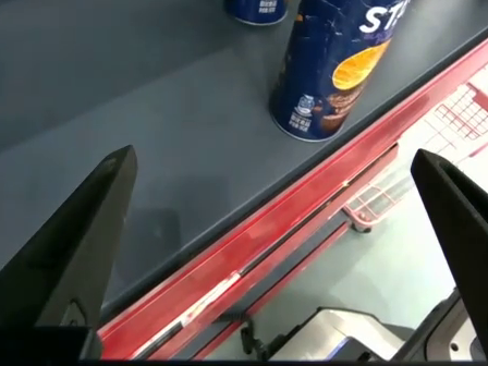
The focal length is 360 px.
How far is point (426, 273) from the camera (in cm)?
143.6
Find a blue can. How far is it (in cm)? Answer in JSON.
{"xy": [353, 4], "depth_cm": 19.7}
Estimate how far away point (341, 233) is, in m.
1.327
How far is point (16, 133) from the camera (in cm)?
26.3
